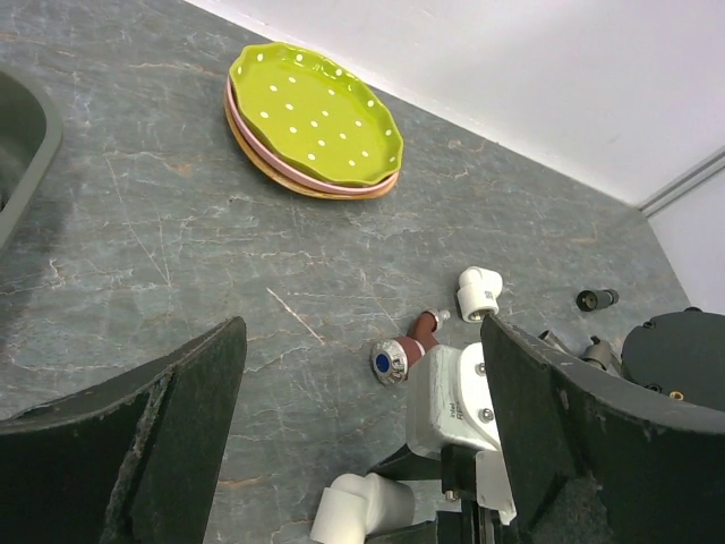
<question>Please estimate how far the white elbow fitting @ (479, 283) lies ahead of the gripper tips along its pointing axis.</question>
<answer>20.3 centimetres ahead.</answer>
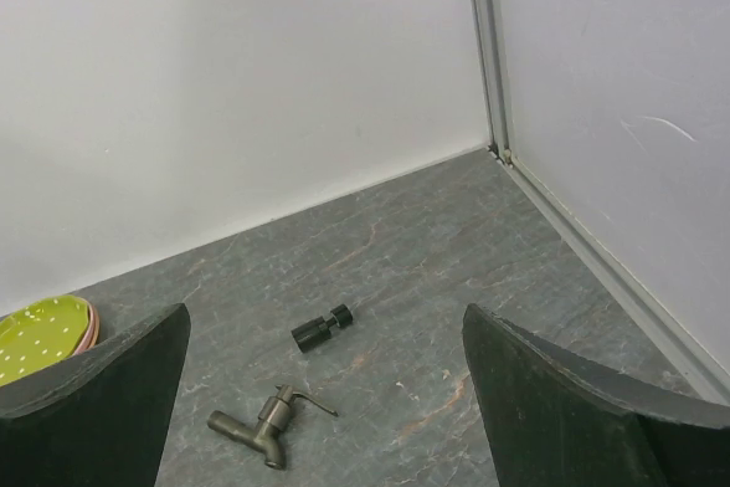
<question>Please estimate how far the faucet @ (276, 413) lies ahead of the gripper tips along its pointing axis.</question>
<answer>10.5 centimetres ahead.</answer>
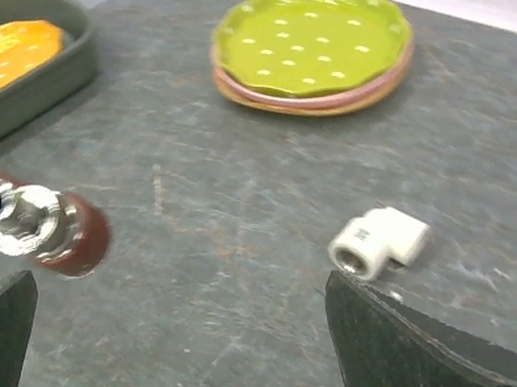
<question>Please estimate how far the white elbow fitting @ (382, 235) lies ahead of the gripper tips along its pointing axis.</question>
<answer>14.1 centimetres ahead.</answer>
